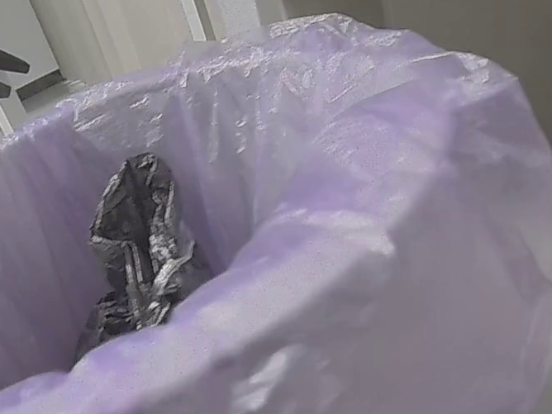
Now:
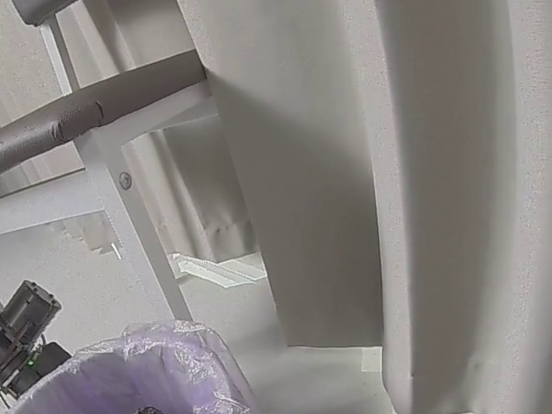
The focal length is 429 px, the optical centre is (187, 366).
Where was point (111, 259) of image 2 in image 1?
hidden
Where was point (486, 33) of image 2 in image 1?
out of view
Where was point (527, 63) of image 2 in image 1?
out of view
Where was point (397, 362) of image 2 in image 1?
out of view
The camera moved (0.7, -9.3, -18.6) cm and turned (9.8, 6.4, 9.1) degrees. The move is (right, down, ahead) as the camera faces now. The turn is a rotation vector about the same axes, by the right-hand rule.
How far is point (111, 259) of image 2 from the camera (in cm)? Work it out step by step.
In image 1: hidden, so can't triangulate
Depth by eye ≈ 122.6 cm
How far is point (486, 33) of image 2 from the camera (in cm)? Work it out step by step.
In image 1: out of view, so can't triangulate
Depth by eye ≈ 20.6 cm
